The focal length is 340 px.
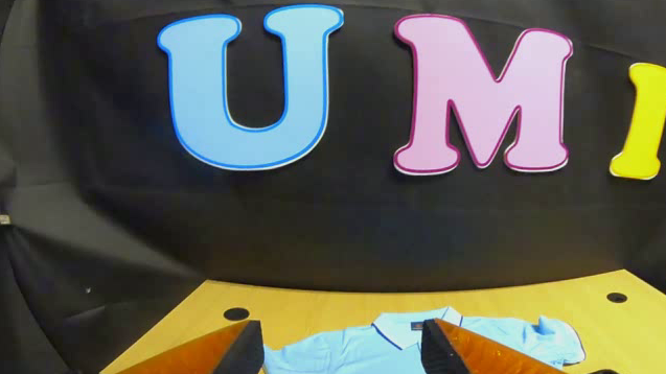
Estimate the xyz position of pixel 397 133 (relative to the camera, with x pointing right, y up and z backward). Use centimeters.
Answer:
(10.5, 10.0, -54.0)

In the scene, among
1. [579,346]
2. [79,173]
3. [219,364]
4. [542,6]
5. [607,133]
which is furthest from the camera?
[79,173]

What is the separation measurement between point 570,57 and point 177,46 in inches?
28.58

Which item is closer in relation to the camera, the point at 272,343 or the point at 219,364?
the point at 219,364

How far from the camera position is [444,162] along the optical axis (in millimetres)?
548

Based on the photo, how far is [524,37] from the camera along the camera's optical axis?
47.5 centimetres

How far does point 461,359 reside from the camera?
10.3cm

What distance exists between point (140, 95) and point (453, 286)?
773 mm

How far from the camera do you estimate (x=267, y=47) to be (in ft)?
1.674

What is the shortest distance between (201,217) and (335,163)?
29.4 centimetres

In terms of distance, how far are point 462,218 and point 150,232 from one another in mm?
634

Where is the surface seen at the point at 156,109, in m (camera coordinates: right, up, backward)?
(-0.326, 0.158, -0.546)

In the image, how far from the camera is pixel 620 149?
0.514 metres

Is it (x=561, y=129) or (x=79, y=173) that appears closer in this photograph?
(x=561, y=129)

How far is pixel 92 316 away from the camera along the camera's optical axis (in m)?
0.578

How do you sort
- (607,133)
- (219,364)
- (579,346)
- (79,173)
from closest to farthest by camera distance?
(219,364) → (579,346) → (607,133) → (79,173)

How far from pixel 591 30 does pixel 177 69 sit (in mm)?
799

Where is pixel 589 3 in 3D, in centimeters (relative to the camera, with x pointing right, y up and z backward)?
(51.4, 42.1, -43.2)

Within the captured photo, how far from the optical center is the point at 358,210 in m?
0.599

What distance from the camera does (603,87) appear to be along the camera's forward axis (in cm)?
48.0

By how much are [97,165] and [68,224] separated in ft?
0.536

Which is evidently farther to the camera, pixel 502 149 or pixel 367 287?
pixel 367 287

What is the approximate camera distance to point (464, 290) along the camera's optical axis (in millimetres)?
684
